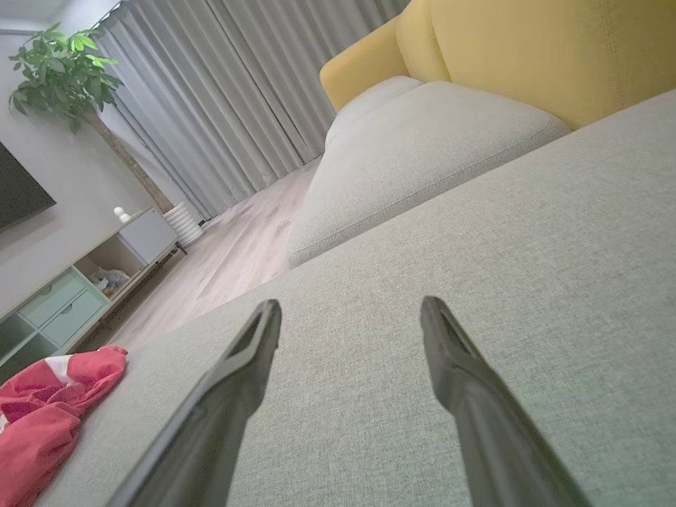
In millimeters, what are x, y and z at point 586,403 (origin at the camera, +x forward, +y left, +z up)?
(153, -118, -70)

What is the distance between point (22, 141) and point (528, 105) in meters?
3.33

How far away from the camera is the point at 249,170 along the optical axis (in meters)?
3.85

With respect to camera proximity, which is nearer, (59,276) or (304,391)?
(304,391)

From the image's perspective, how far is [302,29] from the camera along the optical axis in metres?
3.27

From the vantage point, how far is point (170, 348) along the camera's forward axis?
46.7 cm

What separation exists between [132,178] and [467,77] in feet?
10.86

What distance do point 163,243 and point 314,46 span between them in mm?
2230

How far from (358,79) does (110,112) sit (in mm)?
2599

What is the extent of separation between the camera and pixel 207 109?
3.61 meters

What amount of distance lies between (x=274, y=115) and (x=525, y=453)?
3.86 metres

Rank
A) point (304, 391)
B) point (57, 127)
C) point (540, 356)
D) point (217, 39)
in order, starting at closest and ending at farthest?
point (540, 356), point (304, 391), point (57, 127), point (217, 39)

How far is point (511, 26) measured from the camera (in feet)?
2.23

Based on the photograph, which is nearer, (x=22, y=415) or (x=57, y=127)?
(x=22, y=415)

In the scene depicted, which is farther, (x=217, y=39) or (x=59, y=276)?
(x=217, y=39)

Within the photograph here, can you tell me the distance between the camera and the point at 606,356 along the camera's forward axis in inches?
6.48

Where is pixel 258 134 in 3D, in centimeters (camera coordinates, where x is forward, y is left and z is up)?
(368.8, 81.3, 121.4)

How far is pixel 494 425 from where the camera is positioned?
6.8 cm

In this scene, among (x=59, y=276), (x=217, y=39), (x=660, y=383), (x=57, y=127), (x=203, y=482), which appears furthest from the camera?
(x=217, y=39)

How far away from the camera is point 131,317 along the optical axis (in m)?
2.35

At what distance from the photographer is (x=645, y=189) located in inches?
9.63

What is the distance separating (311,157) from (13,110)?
95.46 inches

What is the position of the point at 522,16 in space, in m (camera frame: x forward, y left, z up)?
(0.619, -0.323, 0.415)
